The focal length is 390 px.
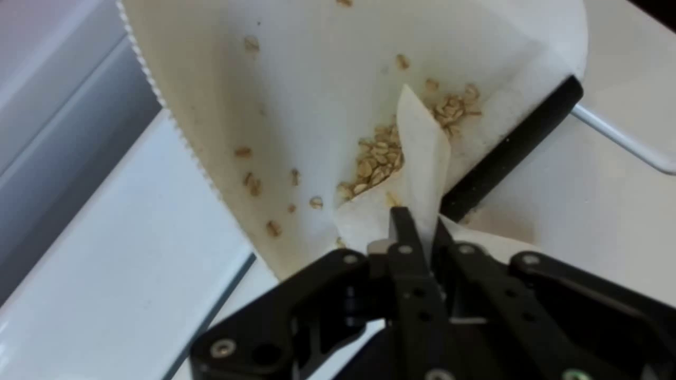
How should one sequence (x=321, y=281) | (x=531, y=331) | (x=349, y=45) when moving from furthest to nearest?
(x=349, y=45)
(x=321, y=281)
(x=531, y=331)

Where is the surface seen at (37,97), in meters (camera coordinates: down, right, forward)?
(-0.051, -0.167, 0.213)

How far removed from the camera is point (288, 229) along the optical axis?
200 mm

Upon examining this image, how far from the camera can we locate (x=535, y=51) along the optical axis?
22.4cm

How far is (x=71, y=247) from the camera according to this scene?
0.19 metres

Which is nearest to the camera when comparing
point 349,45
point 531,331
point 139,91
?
point 531,331

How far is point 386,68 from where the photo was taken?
0.718ft

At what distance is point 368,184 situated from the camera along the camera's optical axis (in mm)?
206

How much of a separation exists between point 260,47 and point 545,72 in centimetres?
16.3

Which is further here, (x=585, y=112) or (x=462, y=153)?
(x=585, y=112)

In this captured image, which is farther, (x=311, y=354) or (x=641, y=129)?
(x=641, y=129)

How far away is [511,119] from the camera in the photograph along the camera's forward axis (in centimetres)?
21.7

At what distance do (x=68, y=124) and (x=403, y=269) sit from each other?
0.24 metres

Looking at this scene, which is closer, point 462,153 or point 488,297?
point 488,297

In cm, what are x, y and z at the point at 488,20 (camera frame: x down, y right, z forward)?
(-9.9, 8.6, 22.5)

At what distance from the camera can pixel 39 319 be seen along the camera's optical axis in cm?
18.7

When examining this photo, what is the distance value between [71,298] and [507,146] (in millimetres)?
237

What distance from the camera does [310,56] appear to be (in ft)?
0.71

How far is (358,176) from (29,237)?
0.25 meters

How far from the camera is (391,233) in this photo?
0.15 meters

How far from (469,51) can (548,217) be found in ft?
0.34

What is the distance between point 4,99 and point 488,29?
0.868 feet

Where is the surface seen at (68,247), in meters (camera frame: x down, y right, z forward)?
(0.028, -0.134, 0.192)
